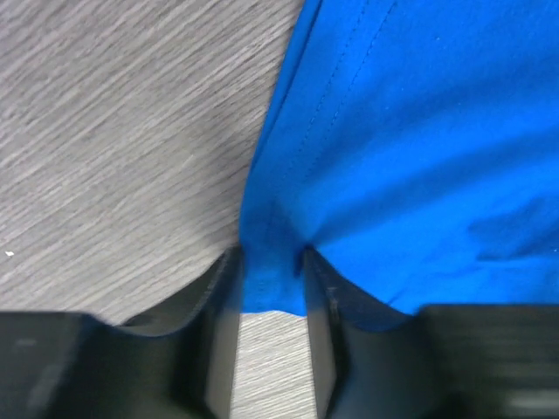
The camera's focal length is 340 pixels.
Point (x=203, y=65) vs point (x=364, y=234): is the first one farther from the camera?
Answer: No.
Point (x=110, y=264) vs point (x=158, y=84): is the first one farther from the camera?
Answer: Yes.
At what distance from the camera does point (x=49, y=41) appear in millimetres? Digits only.
Answer: 106
How far into the scene is point (x=66, y=42), counting from the camera in millimetres? Digits only.
Answer: 106
What is the distance between the camera and point (x=336, y=147) in millimetres? Digits only.
Answer: 124
Please estimate how far point (x=203, y=65) lies from point (x=158, y=84). In millimetres, please. Digits only.
Answer: 17
